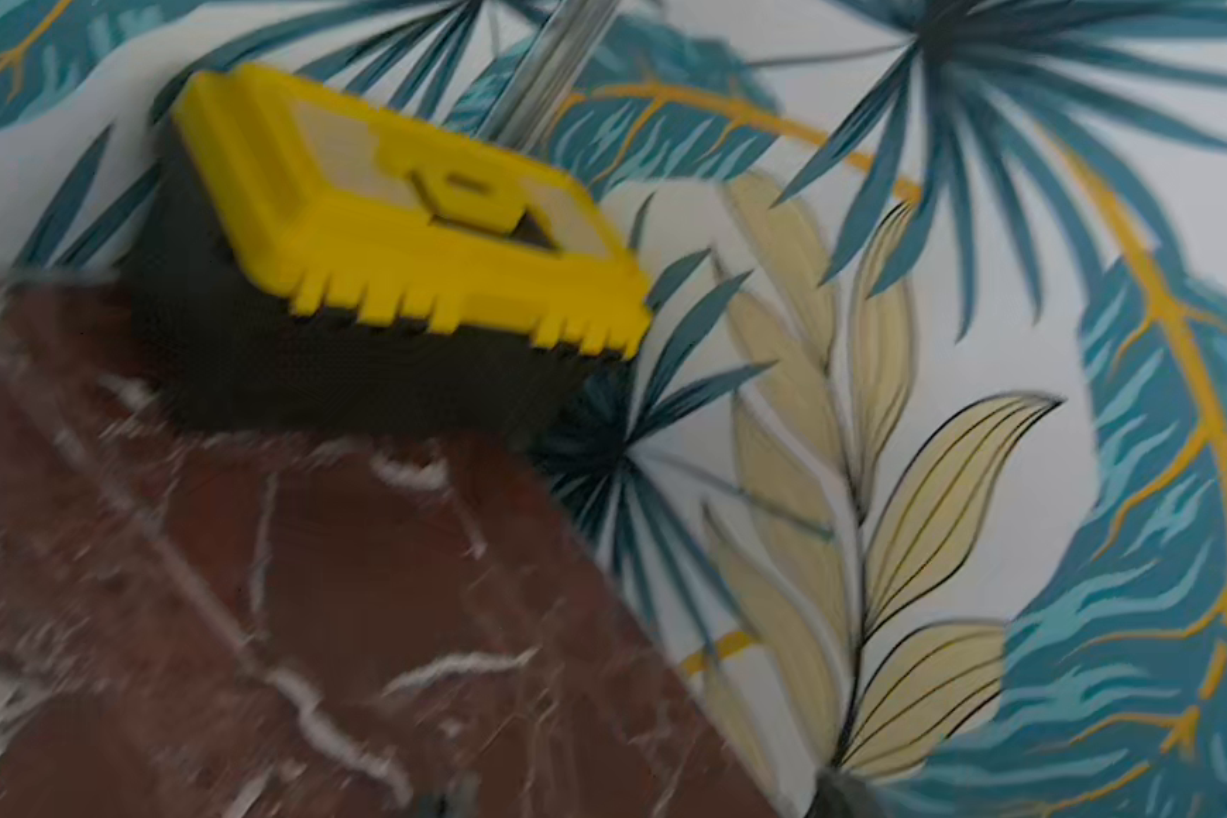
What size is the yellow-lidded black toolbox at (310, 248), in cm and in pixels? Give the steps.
Physical size ≈ 36.1 cm
Endpoints: (136, 242), (634, 260)
Apparent size = √((634 - 136)² + (260 - 242)²) = 498 px
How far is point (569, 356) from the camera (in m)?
0.736
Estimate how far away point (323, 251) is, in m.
0.534
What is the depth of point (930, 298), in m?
0.715
